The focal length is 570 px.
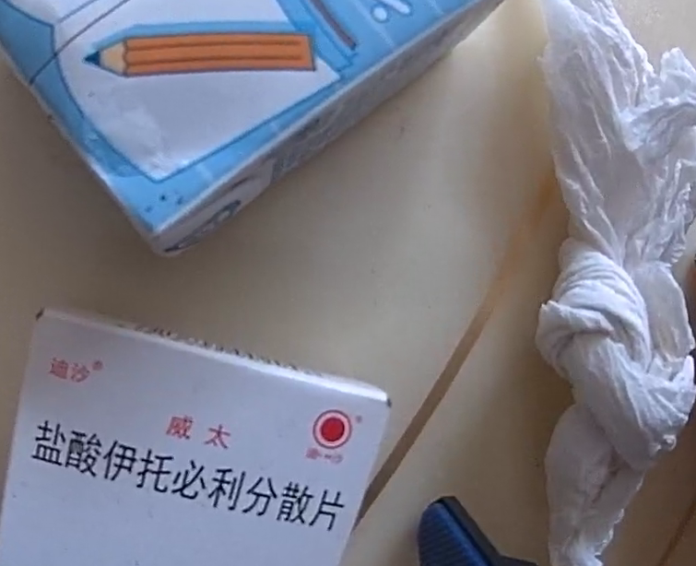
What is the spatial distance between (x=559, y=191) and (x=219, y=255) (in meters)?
0.080

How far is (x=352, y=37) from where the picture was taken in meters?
0.071

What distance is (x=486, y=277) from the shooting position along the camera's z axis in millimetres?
122

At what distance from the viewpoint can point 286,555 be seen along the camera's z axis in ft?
0.289

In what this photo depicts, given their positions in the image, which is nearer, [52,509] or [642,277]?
[52,509]

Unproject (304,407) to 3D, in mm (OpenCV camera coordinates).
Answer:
(-7, 20, 90)

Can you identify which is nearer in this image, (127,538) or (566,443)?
(127,538)

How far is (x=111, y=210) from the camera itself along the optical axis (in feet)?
0.336

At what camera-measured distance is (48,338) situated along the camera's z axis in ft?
0.261

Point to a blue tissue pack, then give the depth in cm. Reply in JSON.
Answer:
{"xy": [230, 1], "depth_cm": 6.7}

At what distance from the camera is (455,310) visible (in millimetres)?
120

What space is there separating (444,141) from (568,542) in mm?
90

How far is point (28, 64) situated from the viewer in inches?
2.39

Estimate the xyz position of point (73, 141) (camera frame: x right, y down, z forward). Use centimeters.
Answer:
(-3.3, -1.8, 6.3)

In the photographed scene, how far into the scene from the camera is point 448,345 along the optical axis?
0.119 metres

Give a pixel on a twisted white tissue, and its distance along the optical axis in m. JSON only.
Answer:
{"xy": [617, 277], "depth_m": 0.105}

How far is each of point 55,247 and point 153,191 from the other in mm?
47

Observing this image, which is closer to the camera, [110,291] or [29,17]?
[29,17]

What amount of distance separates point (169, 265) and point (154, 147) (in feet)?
0.143
